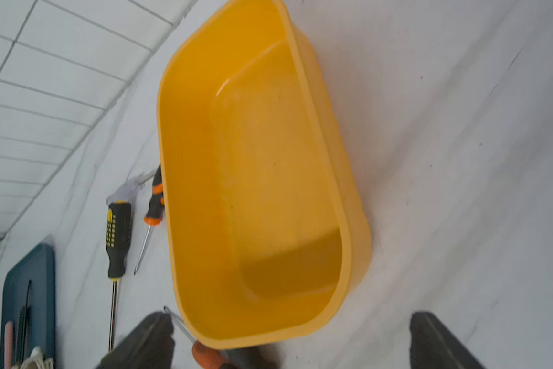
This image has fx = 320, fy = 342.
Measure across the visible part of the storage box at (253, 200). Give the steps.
Physical size ≈ 24.7 cm
Edges: (201, 26), (294, 337)
Apparent size = √((294 − 201)² + (337 − 26)²) = 325 px
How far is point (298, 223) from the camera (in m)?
0.272
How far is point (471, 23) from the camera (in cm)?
21.8
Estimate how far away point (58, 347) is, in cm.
51.0
